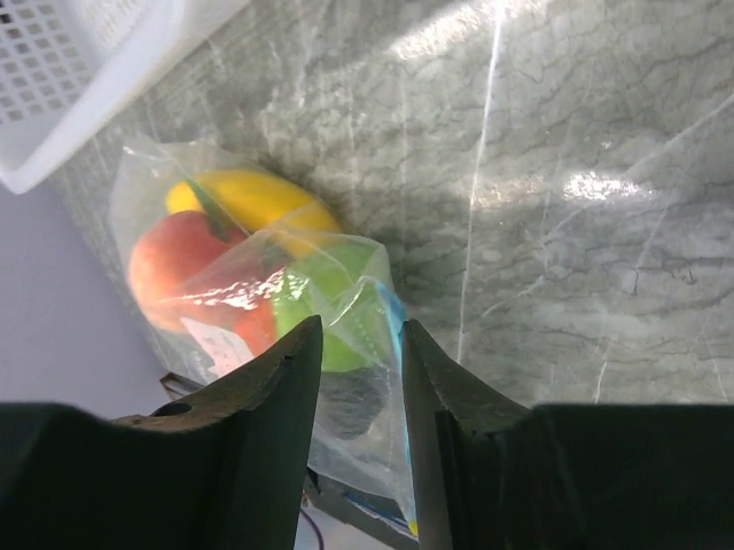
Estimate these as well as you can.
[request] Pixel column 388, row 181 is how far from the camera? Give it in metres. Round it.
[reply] 0.24 metres.
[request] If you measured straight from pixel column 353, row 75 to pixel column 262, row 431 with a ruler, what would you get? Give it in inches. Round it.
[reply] Best guess: 7 inches.
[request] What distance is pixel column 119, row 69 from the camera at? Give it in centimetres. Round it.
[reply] The depth is 15 centimetres.
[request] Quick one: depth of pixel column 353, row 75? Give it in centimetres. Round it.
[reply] It's 22 centimetres away.
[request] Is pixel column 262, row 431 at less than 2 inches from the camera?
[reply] no
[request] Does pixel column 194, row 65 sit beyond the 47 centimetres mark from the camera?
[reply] no
